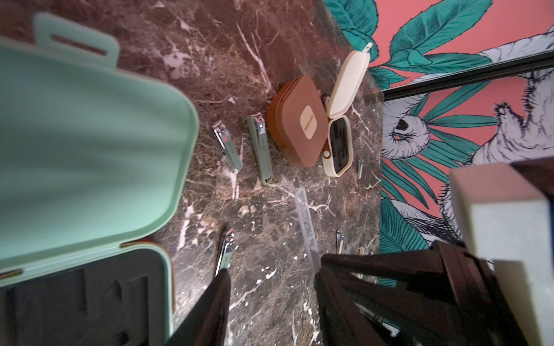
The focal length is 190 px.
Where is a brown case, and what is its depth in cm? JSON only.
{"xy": [297, 116], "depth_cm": 27.1}
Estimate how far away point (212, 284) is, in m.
0.081
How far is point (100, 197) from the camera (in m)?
0.111
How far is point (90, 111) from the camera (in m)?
0.085
